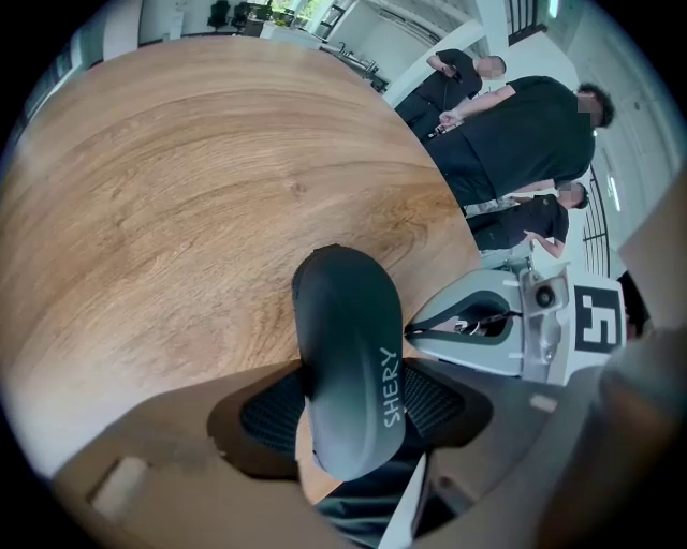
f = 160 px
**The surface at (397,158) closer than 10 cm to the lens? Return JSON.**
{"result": false}

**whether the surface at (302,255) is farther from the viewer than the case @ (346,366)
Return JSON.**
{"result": true}

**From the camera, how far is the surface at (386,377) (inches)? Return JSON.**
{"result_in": 2.8}

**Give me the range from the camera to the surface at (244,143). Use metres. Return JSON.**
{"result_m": 0.117}

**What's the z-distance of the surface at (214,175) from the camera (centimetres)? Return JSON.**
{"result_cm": 10.0}

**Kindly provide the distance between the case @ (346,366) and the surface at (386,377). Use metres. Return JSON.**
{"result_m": 0.022}

